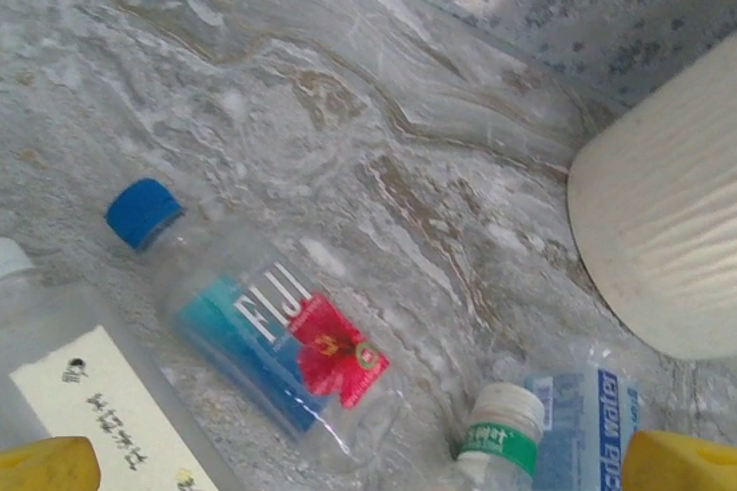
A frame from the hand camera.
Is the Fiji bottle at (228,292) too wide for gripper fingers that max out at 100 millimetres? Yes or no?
no
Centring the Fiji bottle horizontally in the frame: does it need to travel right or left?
right
